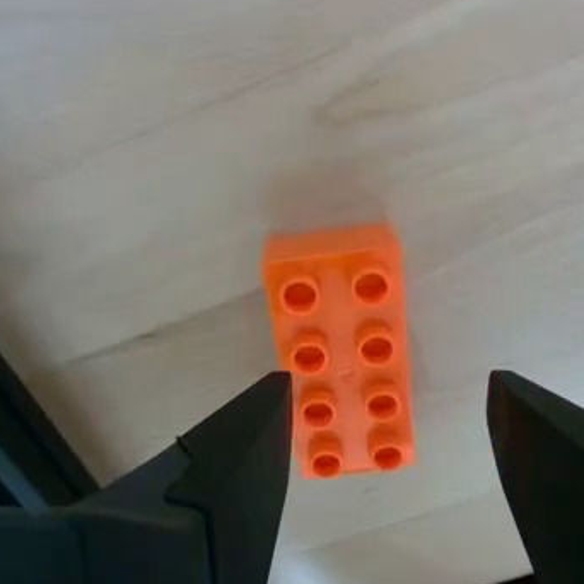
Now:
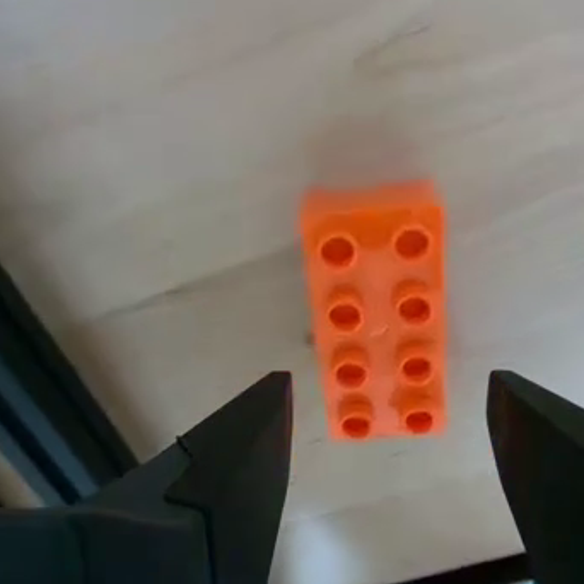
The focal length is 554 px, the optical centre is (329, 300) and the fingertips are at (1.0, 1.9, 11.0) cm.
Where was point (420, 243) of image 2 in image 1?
[380, 285]
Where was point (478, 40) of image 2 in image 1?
[433, 89]
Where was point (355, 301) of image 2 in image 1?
[318, 343]
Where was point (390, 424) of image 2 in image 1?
[359, 460]
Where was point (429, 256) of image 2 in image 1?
[389, 298]
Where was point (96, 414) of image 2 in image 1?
[70, 461]
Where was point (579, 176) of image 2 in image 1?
[535, 214]
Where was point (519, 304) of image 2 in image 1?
[482, 338]
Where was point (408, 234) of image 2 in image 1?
[368, 277]
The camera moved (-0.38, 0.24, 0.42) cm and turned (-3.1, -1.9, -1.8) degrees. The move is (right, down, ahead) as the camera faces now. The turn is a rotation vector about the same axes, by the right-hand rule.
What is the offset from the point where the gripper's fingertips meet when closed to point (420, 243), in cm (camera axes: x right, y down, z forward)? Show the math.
Same point in image 1: (380, 285)
Lens distortion: small
Without the rotation = (380, 285) rotated by (3.1, 1.9, 1.8) degrees = (400, 257)
Shift in x = 400 − 420 = -20 px
Pixels from centre = 400 − 329 = 71 px
Depth = (focal length × move right − pixels from centre × move ahead) ÷ shift = (554 × (-0.38) − 71 × 0.42) ÷ (-20) = (-210.52 − 29.82) ÷ (-20) = -240.34 ÷ (-20) = 12.0 cm
Right of the camera = (x − centre x) × depth ÷ focal length = (420 − 329) × 12.0 ÷ 554 = 2.0 cm
Down from the camera = (y − centre y) × depth ÷ focal length = (243 − 300) × 12.0 ÷ 554 = -1.2 cm
From the fingertips = (right, down, depth) − fingertips = (2.0, -1.2, 12.0) − (1.0, 1.9, 11.0) = (1.0, -3.1, 1.0) cm
Between the fingers? no
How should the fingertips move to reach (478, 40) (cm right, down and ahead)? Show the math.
Same point in image 1: (433, 89)
Lens distortion: small, but the point shifts too little to triangulate reliably
Depth ≈ 12.6 cm
Right of the camera = (x − centre x) × depth ÷ focal length = (478 − 329) × 12.6 ÷ 554 = 3.4 cm
Down from the camera = (y − centre y) × depth ÷ focal length = (40 − 300) × 12.6 ÷ 554 = -5.9 cm
From the fingertips = (right, down, depth) − fingertips = (3.4, -5.9, 12.6) − (1.0, 1.9, 11.0) = (2.4, -7.8, 1.6) cm
Between the fingers? no
